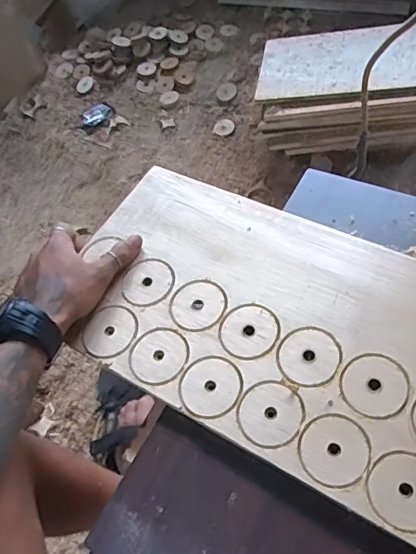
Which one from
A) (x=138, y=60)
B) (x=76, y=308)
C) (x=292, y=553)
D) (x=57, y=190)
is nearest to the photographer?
(x=292, y=553)

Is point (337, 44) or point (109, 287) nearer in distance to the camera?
point (109, 287)

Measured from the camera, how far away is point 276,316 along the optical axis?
1.512ft

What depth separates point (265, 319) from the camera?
0.462 m

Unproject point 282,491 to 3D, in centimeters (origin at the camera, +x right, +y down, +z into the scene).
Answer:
(5.7, 16.5, 38.5)

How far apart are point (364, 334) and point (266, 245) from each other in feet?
0.447

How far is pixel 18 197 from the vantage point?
129.5 centimetres

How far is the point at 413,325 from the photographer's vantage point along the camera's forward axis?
16.95 inches

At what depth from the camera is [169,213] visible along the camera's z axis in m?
0.565

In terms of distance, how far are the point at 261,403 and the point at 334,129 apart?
807 mm

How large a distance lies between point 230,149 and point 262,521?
1017 mm

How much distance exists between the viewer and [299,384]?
422mm

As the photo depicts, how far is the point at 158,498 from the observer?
0.407 meters

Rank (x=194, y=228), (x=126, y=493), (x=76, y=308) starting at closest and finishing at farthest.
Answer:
(x=126, y=493), (x=76, y=308), (x=194, y=228)

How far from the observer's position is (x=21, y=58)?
1.453 meters

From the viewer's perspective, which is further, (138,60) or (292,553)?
(138,60)

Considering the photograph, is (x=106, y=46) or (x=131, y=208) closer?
(x=131, y=208)

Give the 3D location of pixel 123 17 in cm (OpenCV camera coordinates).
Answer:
(-27.1, -83.3, 162.1)

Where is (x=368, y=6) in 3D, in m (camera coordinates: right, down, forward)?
(0.468, -0.787, 1.432)

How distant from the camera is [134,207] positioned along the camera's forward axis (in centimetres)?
57.6

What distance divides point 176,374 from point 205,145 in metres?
0.932

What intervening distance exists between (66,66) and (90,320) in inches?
50.34

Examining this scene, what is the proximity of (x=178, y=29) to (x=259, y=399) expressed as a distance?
1.402m
